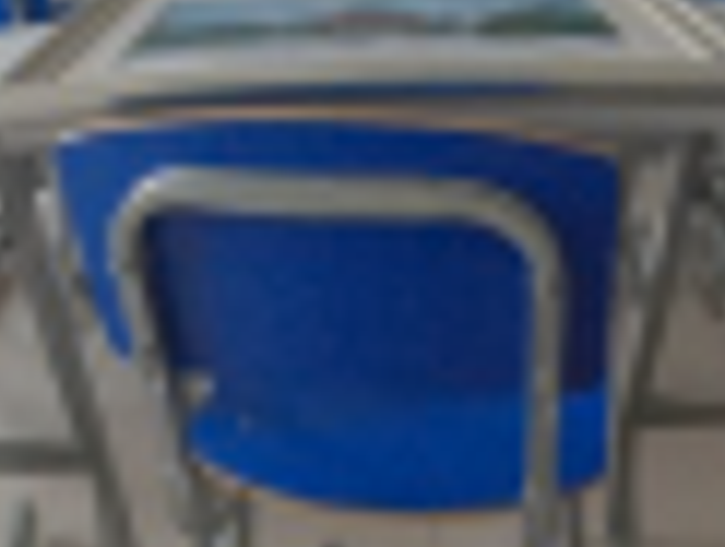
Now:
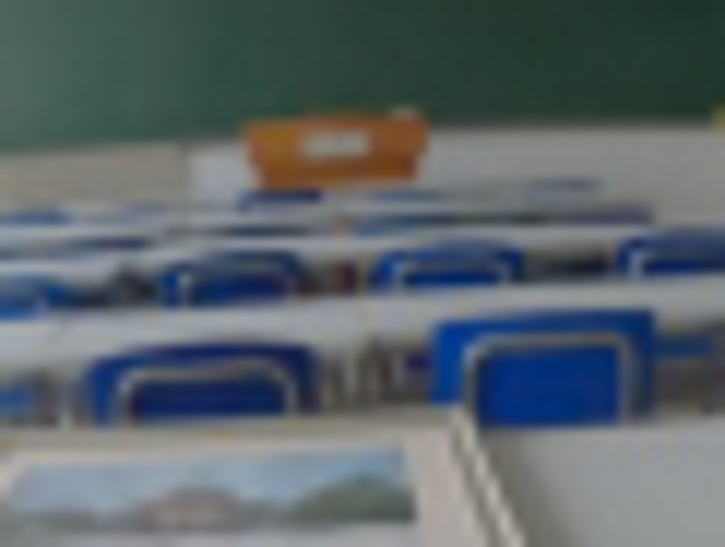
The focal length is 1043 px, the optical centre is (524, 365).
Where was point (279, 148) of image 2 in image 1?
out of view
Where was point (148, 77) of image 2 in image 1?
out of view
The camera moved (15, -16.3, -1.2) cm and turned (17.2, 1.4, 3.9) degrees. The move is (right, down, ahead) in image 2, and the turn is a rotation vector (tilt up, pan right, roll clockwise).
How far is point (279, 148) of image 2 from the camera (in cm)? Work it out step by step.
Same point in image 1: out of view, so can't triangulate
Estimated depth ≈ 525.0 cm
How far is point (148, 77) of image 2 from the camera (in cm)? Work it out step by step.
Same point in image 1: out of view, so can't triangulate
Estimated depth ≈ 628.7 cm
